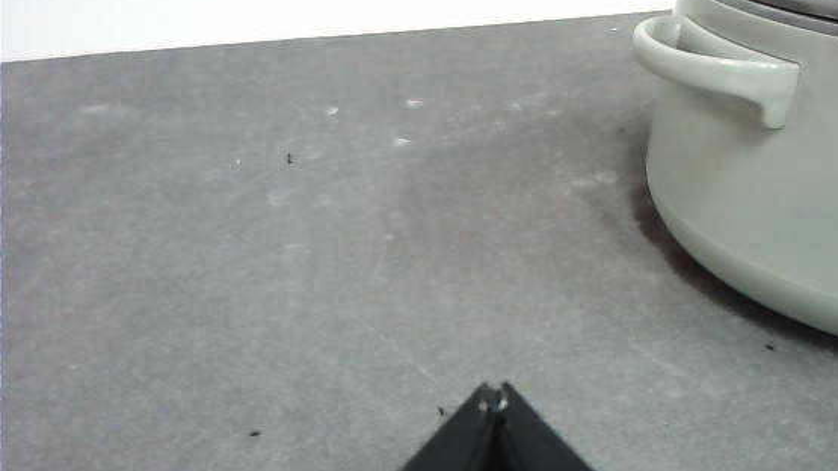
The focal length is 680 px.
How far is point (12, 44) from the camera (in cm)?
63.4
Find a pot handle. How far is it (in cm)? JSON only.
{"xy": [757, 77], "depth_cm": 24.4}
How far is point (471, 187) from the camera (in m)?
0.425
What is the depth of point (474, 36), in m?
0.686
